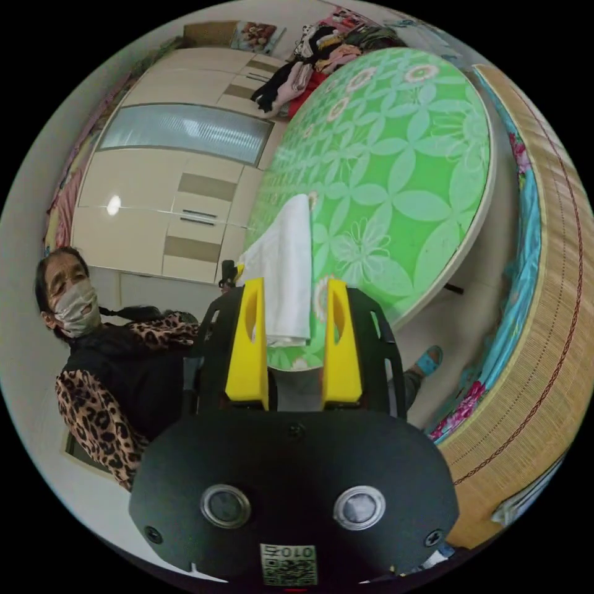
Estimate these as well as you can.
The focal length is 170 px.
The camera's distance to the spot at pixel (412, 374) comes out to 24.8 inches.
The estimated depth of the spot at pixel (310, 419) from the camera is 1.9 inches.
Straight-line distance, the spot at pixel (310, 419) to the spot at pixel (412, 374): 32.4 inches.
